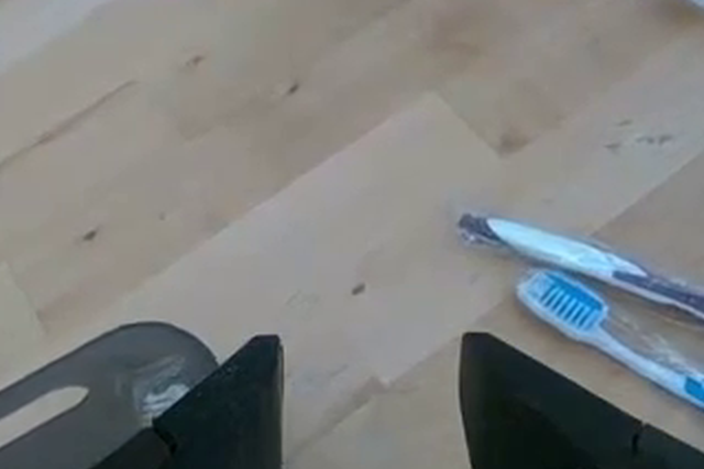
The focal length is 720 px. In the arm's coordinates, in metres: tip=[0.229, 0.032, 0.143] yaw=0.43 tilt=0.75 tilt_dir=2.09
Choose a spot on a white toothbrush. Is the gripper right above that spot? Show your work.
White toothbrush: pixel (566, 304)
Where the gripper would land: (368, 458)
Error right in the picture ≈ 0.076 m
Error up in the picture ≈ 0.054 m
Picture right, in the arm's axes = (cos(yaw), sin(yaw)) = (cos(0.43), sin(0.43)) = (0.909, 0.417)
Picture up, in the arm's axes = (-sin(yaw), cos(yaw)) = (-0.417, 0.909)
Move = error right · picture right + error up · picture up = 0.076 · (0.909, 0.417) + 0.054 · (-0.417, 0.909) = (0.047, 0.081) m
Target = tip + move = (0.229, 0.032) + (0.047, 0.081) = (0.276, 0.113) m
Distance to move = √(0.047² + 0.081²) = 0.094 m
Lined up (within 0.02 m)? 0.094 ≥ 0.02, so no
